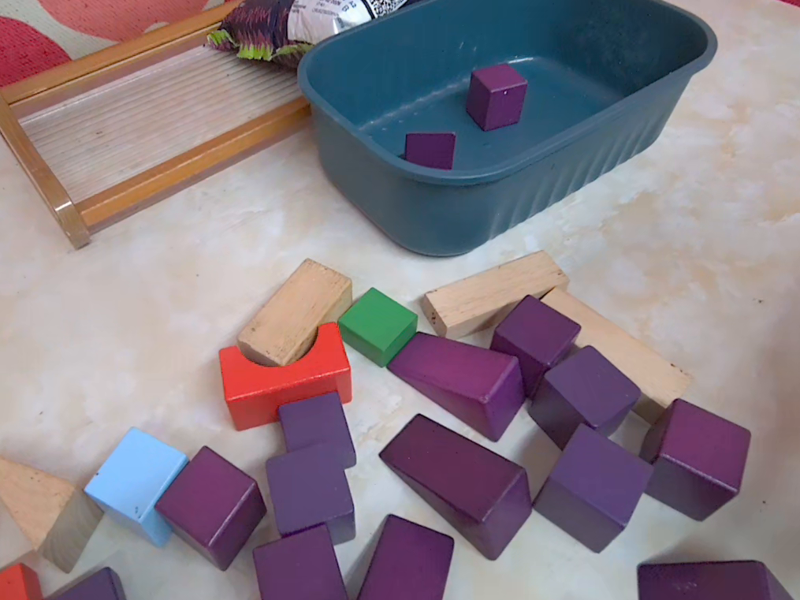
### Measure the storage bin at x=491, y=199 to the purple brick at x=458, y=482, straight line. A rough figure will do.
139 millimeters.

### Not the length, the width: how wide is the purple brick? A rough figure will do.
32 millimeters.

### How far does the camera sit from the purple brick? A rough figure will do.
217 millimeters.

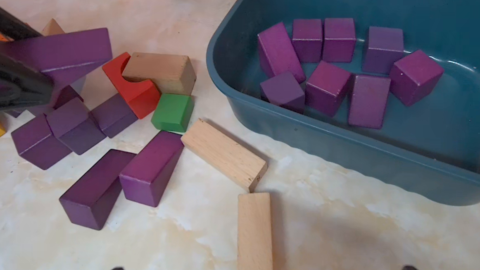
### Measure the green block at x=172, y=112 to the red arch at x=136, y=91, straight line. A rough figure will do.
37 millimeters.

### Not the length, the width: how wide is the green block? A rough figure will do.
33 millimeters.

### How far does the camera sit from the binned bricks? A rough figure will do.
233 millimeters.

